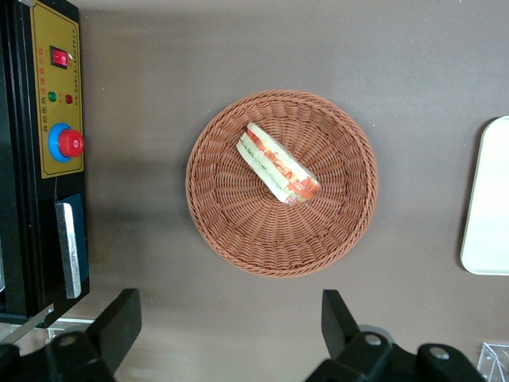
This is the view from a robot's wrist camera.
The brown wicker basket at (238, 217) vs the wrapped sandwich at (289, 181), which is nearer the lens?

The wrapped sandwich is closest.

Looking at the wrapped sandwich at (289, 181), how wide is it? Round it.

roughly 5 cm

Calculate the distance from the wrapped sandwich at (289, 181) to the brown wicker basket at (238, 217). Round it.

I'd say 17 cm.

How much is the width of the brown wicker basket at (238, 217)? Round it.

My estimate is 29 cm.

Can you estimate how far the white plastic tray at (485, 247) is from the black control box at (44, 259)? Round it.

Around 70 cm.

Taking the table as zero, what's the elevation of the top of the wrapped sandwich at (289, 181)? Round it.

It reaches 13 cm.

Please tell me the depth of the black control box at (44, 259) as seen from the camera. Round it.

Maybe 44 cm.

